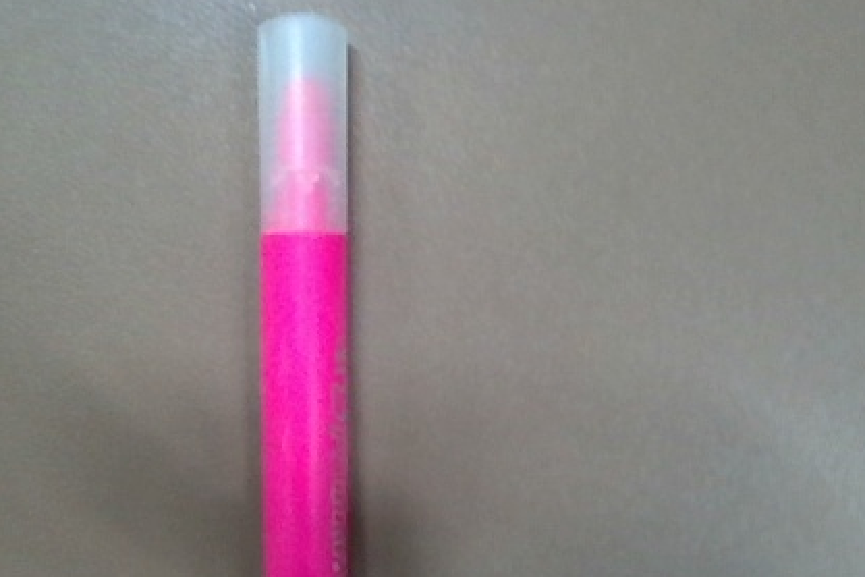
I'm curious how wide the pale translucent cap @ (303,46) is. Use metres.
Approximately 0.014m
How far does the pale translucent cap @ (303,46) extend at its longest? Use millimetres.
Approximately 35mm
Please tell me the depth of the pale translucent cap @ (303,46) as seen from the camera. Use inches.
Approximately 5.1in
